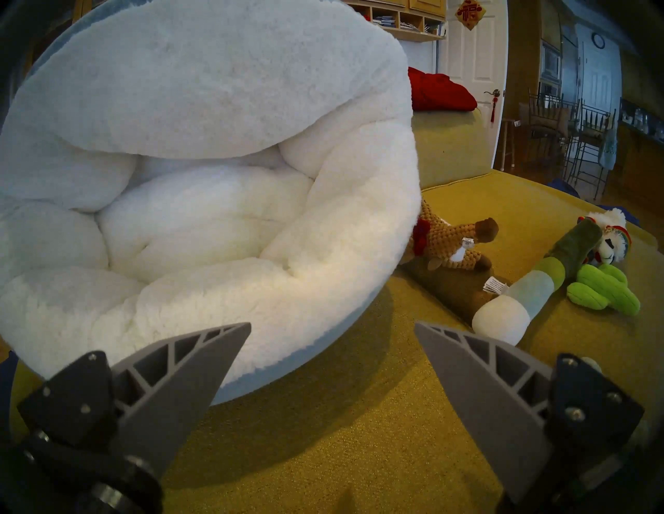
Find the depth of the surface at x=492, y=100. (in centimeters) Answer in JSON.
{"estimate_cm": 196.8}
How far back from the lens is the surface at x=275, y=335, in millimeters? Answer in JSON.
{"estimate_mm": 164}
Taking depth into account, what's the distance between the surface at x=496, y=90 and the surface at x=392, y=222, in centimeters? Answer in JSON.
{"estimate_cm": 260.8}
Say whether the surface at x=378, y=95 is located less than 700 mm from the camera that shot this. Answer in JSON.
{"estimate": true}
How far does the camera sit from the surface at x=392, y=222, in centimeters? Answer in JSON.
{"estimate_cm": 22.4}
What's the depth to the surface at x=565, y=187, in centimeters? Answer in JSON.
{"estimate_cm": 223.5}
